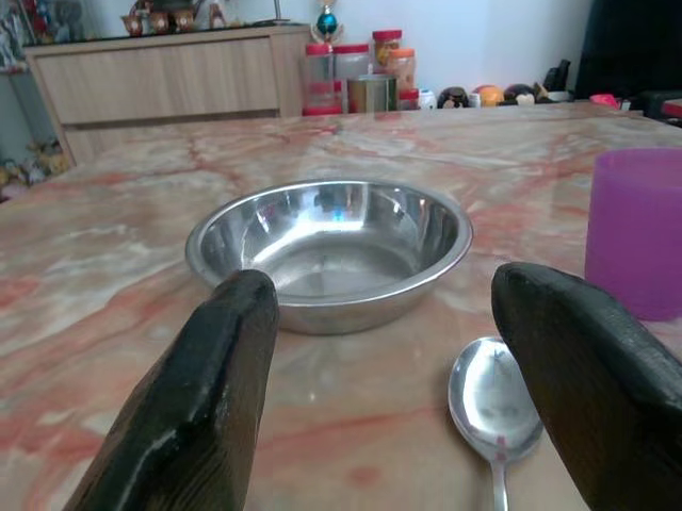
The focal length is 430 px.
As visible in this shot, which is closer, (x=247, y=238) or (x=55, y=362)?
(x=55, y=362)

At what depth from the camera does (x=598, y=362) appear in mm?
64

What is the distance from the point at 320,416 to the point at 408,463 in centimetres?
4.4

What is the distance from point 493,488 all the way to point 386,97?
1140 mm

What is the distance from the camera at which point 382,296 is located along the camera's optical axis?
203mm

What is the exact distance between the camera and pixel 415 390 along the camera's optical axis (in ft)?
0.671

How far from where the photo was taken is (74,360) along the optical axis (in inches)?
9.63

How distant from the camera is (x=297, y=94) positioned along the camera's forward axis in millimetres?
1129

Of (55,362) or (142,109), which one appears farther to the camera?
(142,109)

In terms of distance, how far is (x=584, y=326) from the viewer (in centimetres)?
6.8

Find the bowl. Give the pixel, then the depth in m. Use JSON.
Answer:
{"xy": [329, 249], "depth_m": 0.313}

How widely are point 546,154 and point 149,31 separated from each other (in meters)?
0.890

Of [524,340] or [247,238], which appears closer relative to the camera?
[524,340]

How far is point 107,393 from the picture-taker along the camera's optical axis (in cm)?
22.0

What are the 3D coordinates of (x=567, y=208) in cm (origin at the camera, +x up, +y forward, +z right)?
(3.8, 38.0, 20.1)

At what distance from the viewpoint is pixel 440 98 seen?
1402mm

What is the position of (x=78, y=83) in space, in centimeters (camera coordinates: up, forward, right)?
(37.8, 97.3, -58.8)

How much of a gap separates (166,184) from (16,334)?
288mm
